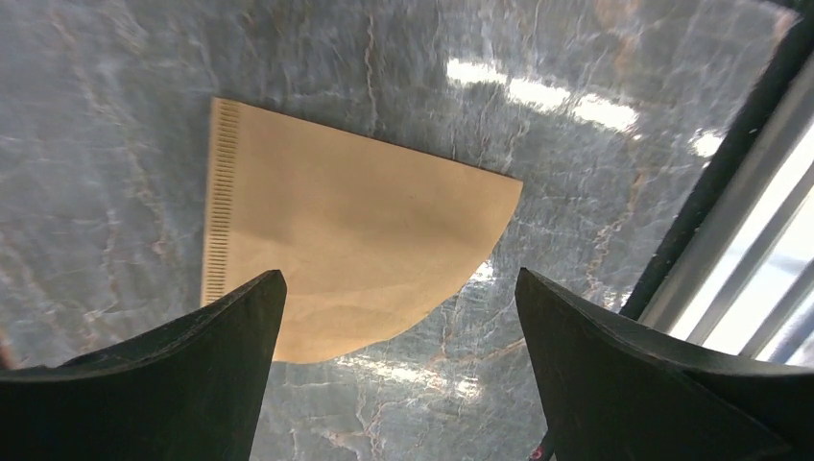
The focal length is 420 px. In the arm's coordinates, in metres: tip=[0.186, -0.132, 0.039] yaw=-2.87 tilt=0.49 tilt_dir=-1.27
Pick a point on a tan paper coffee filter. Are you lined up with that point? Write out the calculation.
Tan paper coffee filter: pixel (340, 208)
Going straight down, the gripper lands at: (401, 250)
Error right in the image ~ -0.024 m
Error up in the image ~ 0.018 m
Image right, in the arm's axes = (cos(yaw), sin(yaw)) = (cos(-2.87), sin(-2.87)) = (-0.963, -0.268)
Image up, in the arm's axes = (-sin(yaw), cos(yaw)) = (0.268, -0.963)
Move = error right * image right + error up * image up = -0.024 * (-0.963, -0.268) + 0.018 * (0.268, -0.963) = (0.028, -0.011) m
Target = tip + move = (0.186, -0.132) + (0.028, -0.011) = (0.214, -0.143) m
Distance to move = sqrt(0.028**2 + (-0.011)**2) = 0.030 m
Lined up (within 0.02 m)? 0.030 >= 0.02, so no
